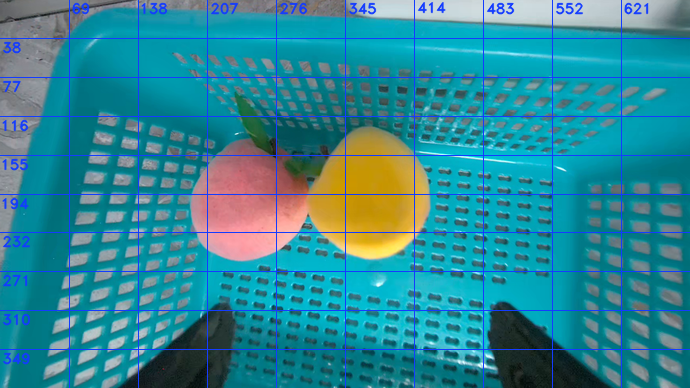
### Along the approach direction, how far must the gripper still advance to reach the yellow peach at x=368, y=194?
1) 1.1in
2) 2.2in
2) 2.2in

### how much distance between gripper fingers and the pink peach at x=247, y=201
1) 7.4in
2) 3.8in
2) 3.8in

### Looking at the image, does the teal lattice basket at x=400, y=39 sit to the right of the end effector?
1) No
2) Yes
2) Yes

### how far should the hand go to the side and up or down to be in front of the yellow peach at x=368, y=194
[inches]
0.1in right / 0.6in up

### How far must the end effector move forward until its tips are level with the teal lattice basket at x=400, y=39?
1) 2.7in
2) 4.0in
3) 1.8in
1) 2.7in

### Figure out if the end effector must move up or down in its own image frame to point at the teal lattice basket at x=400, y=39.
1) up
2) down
1) up

